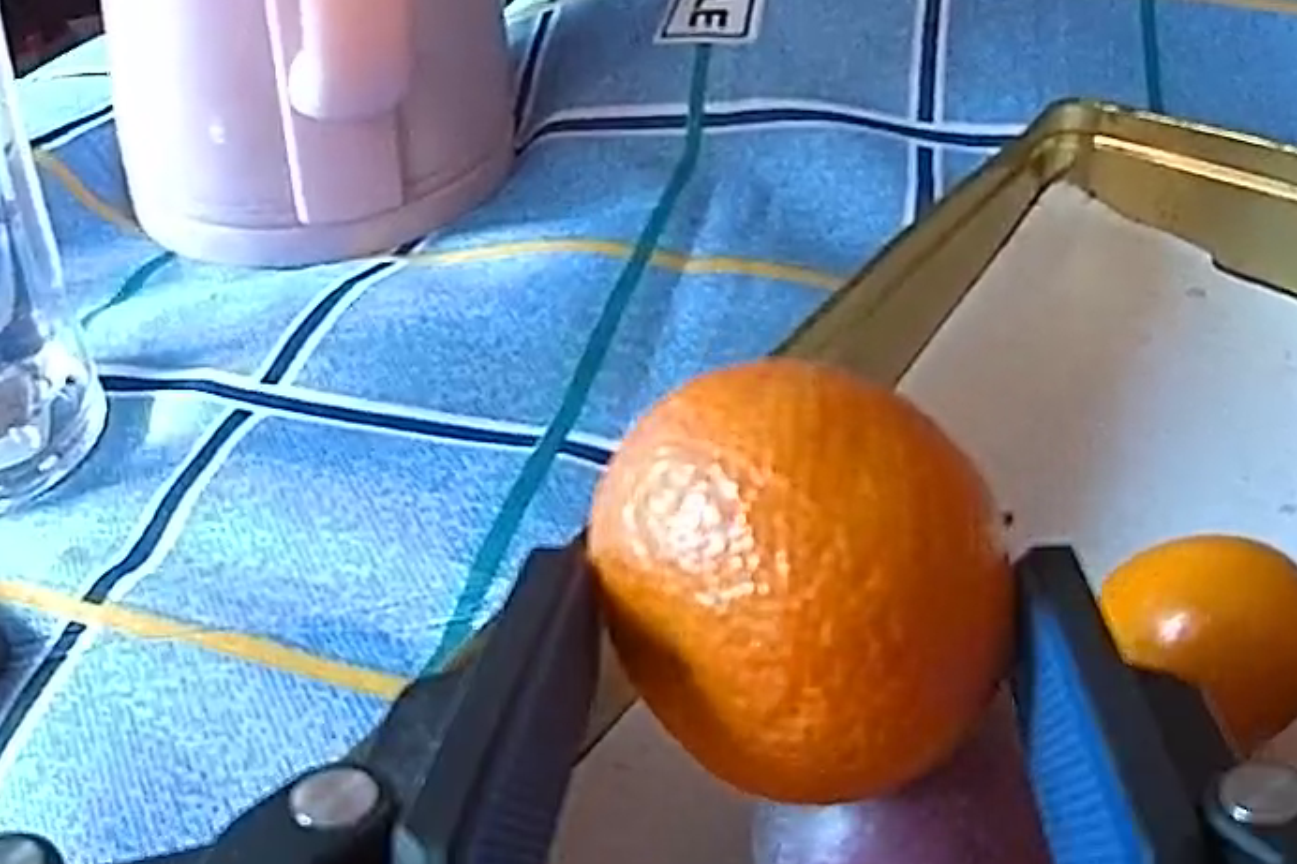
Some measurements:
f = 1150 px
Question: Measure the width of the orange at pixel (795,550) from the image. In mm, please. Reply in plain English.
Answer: Something like 39 millimeters.

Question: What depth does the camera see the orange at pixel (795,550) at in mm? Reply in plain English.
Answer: Roughly 102 millimeters.

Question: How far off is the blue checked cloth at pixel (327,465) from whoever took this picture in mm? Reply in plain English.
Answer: About 239 millimeters from the camera.

